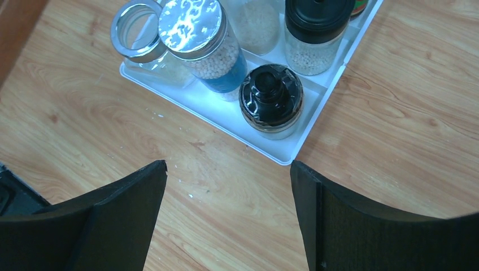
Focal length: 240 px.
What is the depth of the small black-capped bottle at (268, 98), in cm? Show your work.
Real span ≈ 5.6 cm
Edges: (239, 98), (302, 98)
Span in the image = 302 - 239 = 63 px
Depth = focal length × real span / span in the image = 240 × 5.6 / 63 = 21.3 cm
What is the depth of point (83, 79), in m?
0.401
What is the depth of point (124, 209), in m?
0.095
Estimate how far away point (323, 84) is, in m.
0.312
